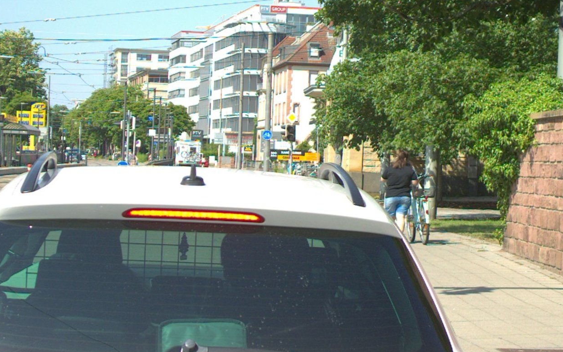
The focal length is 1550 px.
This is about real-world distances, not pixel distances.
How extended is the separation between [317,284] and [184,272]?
0.34m

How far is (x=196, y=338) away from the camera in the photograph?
3.91 metres

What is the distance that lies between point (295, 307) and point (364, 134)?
5539cm

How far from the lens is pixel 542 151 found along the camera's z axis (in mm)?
21661

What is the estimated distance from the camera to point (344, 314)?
144 inches

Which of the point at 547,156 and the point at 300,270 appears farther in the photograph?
the point at 547,156

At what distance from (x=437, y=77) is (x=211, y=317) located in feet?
117

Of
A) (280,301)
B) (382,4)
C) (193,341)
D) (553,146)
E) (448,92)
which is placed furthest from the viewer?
(448,92)

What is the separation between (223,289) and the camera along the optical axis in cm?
374

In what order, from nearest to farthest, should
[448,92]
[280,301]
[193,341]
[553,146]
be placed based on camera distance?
1. [193,341]
2. [280,301]
3. [553,146]
4. [448,92]

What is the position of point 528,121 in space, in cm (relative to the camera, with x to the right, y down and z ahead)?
(345, -76, 2189)

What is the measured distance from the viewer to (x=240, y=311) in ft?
11.7

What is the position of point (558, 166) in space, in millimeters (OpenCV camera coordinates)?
(3653, -122, 20641)

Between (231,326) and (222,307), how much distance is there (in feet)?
0.41

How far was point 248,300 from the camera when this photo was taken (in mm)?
3723

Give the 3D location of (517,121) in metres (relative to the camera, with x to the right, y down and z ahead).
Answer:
(3.32, -0.76, 21.98)

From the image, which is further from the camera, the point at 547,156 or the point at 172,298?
the point at 547,156

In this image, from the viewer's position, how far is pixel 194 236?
3.95 meters

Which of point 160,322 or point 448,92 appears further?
point 448,92

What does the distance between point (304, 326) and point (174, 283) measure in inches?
14.5

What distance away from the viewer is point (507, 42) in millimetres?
40912

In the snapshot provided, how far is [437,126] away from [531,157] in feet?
56.9

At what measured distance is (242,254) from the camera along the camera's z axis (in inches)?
155
